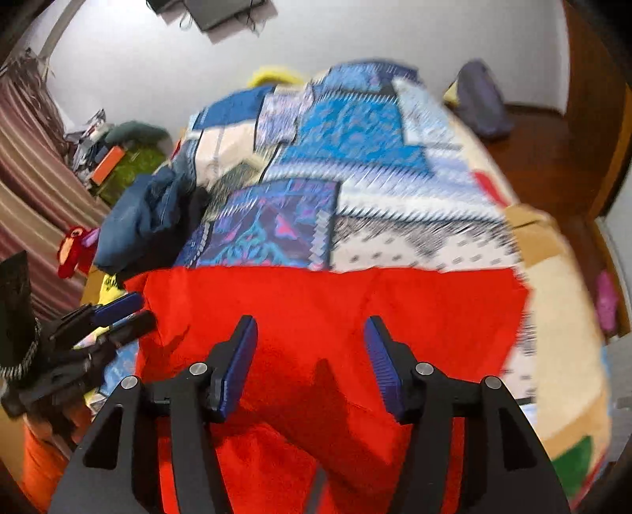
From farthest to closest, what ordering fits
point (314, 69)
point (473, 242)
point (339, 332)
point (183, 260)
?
point (314, 69), point (183, 260), point (473, 242), point (339, 332)

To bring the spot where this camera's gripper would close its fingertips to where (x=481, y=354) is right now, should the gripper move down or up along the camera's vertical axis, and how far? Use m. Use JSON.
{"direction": "down", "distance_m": 0.041}

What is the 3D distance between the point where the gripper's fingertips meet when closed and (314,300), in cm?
8.7

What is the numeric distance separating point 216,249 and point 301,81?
1277 mm

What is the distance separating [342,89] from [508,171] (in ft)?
3.020

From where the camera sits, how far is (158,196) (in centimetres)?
38.0

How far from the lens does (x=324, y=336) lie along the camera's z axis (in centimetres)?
19.7

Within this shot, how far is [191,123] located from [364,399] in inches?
30.28

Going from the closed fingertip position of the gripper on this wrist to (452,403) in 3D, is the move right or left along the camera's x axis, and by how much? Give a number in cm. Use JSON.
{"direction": "right", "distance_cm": 4.3}

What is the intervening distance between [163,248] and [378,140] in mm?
436

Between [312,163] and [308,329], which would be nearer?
[308,329]

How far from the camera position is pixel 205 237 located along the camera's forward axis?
0.354 m

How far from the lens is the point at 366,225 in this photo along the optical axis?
10.71 inches

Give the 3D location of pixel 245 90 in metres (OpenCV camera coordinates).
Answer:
(-0.199, -0.530, 0.603)

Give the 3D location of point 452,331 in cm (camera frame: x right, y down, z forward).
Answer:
(12.0, 5.8, 17.2)

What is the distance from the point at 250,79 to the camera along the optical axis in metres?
1.087

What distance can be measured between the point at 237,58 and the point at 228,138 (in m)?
0.924

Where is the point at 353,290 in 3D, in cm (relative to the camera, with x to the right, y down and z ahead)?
(3.9, 2.5, 20.7)

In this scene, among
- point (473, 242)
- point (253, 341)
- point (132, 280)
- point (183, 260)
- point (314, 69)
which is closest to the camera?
point (253, 341)

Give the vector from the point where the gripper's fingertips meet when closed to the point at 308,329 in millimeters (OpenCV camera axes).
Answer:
(-1, 22, 76)

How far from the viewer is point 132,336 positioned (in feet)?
0.441

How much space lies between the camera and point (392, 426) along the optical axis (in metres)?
0.142

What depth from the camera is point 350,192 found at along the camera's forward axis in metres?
0.300

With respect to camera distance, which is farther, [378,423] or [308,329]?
[308,329]

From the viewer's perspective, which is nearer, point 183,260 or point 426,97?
point 183,260

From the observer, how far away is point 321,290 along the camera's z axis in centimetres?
22.0

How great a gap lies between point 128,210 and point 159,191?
10.8 centimetres
